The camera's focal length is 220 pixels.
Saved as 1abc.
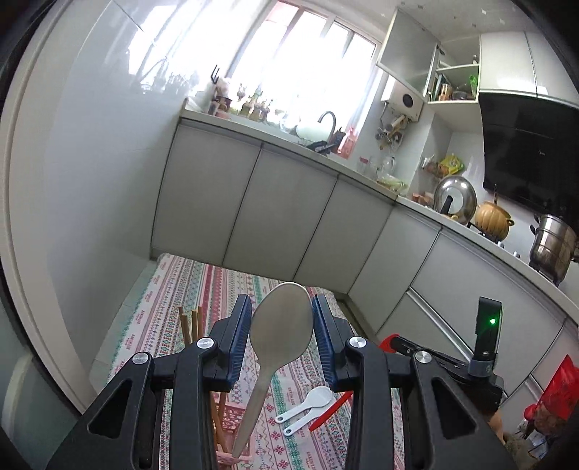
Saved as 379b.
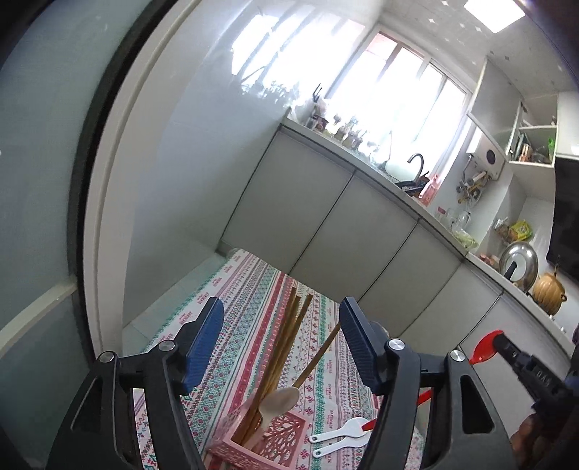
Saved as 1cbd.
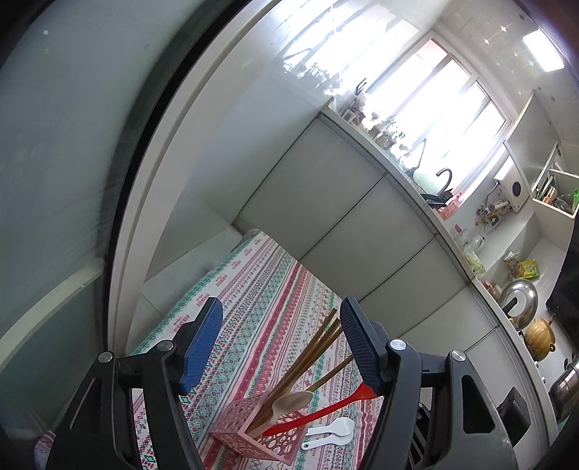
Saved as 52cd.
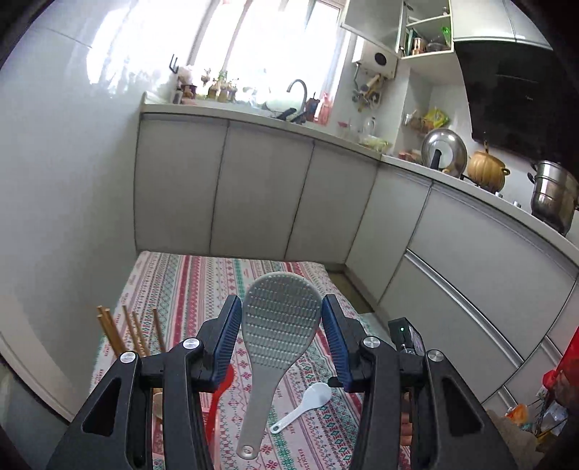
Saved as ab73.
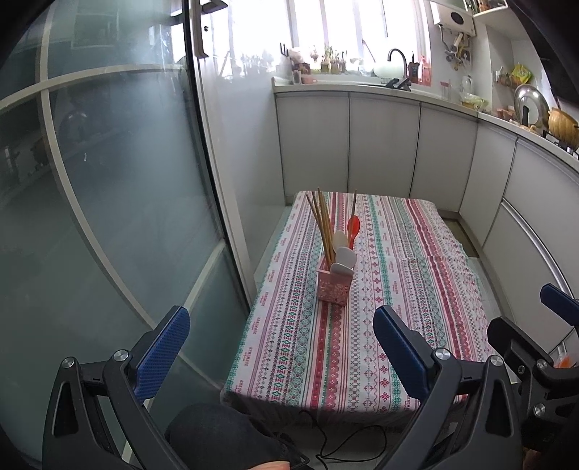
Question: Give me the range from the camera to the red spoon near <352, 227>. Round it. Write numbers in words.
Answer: Forty-four centimetres.

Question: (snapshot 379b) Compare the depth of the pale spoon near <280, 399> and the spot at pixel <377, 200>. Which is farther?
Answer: The spot at pixel <377, 200>.

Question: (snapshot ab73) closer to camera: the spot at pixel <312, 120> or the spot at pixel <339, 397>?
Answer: The spot at pixel <339, 397>.

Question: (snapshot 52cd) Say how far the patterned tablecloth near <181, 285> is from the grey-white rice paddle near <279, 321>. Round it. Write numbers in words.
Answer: Forty-seven centimetres.

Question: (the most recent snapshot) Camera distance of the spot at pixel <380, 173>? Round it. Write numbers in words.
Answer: One hundred eighteen centimetres.

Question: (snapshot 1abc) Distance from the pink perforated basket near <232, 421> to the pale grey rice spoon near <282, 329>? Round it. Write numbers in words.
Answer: Twenty-nine centimetres.

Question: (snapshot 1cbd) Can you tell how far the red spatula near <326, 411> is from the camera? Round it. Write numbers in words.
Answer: Eighteen centimetres.

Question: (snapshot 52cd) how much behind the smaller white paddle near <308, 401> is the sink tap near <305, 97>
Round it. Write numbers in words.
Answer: Eighty-nine centimetres.

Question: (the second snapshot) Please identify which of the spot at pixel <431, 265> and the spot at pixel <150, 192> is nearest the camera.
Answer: The spot at pixel <150, 192>.

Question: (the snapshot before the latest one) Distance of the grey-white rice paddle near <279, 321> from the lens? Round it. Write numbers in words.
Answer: Twelve centimetres.

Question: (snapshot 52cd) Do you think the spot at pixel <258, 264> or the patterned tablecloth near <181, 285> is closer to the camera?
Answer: The patterned tablecloth near <181, 285>.

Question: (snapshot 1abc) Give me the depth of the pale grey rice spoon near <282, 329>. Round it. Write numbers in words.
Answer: Twelve centimetres.

